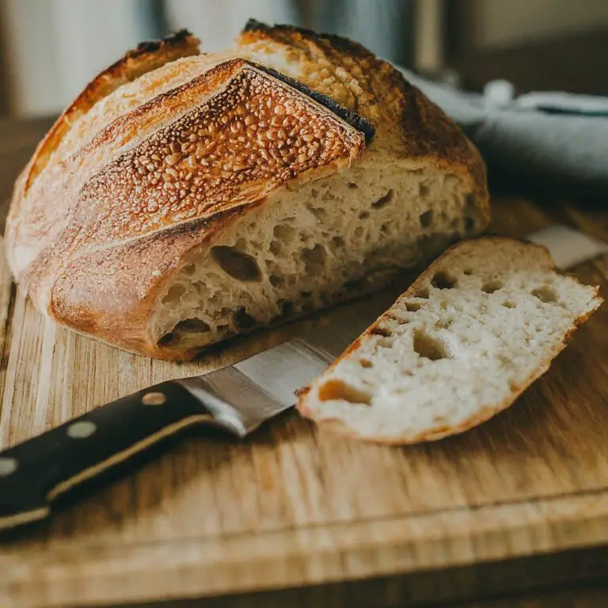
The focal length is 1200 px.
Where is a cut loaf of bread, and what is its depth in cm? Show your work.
Pixel: (235, 191)
Edges: (5, 239), (465, 140)
Size in pixels = sqrt((465 - 5)^2 + (239 - 140)^2) = 471 px
Real size: about 20.4 cm
Depth = focal length * real size / size in pixels = 1200 * 20.4 / 471 = 52.0 cm
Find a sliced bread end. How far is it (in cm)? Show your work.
Pixel: (452, 346)
Edges: (321, 427), (571, 277)
Size in pixels = sqrt((571 - 321)^2 + (427 - 277)^2) = 292 px
Real size: about 11.8 cm
Depth = focal length * real size / size in pixels = 1200 * 11.8 / 292 = 48.5 cm
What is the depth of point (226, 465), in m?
0.457
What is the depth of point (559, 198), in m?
0.638
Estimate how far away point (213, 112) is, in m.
0.515
